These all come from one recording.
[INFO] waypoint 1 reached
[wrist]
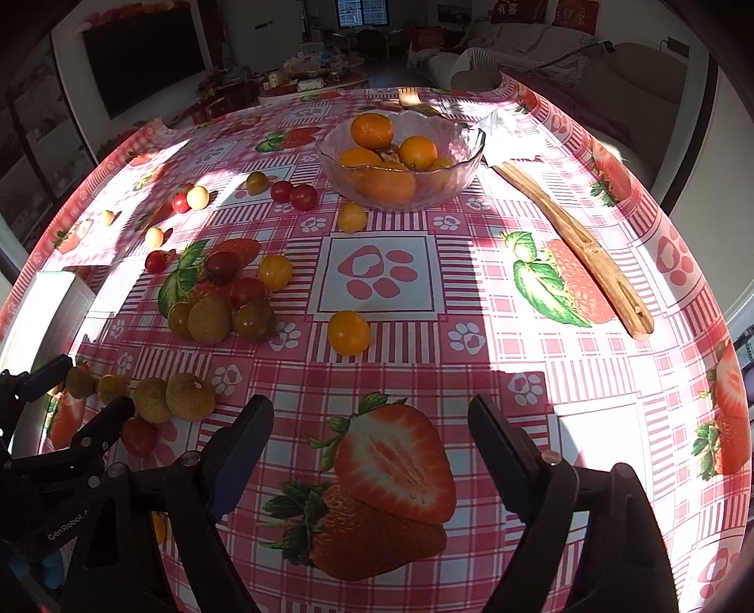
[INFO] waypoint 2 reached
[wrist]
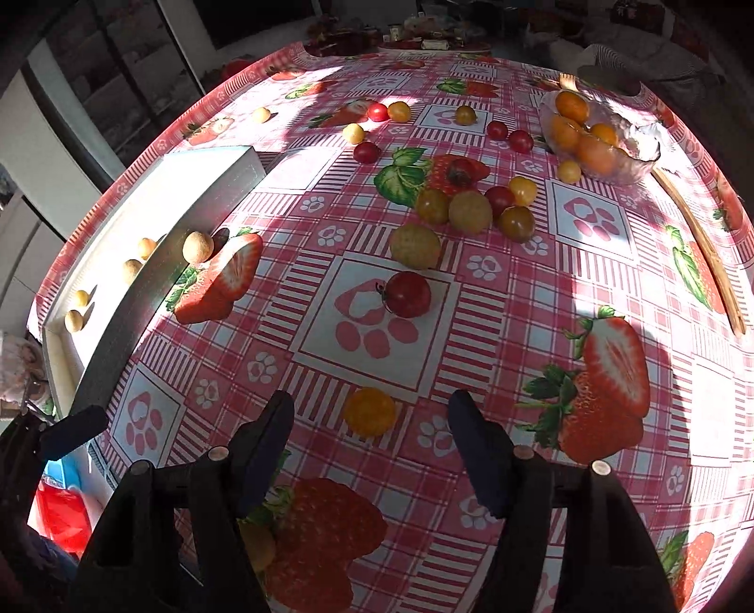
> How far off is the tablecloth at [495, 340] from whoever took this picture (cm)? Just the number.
13.3
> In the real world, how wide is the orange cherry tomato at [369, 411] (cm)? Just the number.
2.3
